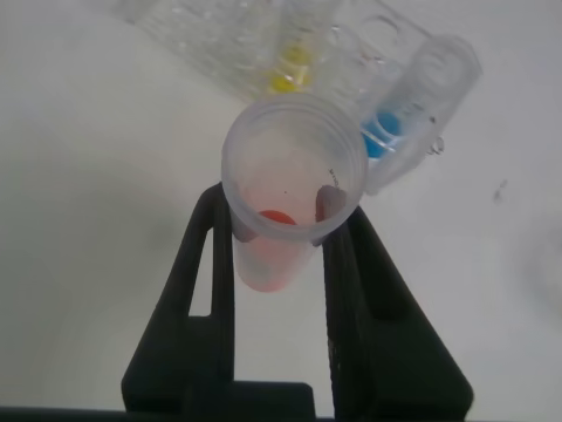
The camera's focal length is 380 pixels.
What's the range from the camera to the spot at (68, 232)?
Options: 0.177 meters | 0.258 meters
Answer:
0.258 meters
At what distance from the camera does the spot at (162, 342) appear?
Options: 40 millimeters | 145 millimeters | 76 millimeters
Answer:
76 millimeters
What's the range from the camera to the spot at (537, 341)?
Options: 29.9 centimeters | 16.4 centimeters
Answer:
29.9 centimeters
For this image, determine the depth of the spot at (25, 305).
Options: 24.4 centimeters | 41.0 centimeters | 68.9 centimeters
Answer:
24.4 centimeters
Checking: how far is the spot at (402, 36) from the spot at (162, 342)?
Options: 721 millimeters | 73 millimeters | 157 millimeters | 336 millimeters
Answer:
336 millimeters
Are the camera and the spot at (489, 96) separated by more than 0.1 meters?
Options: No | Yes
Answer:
Yes
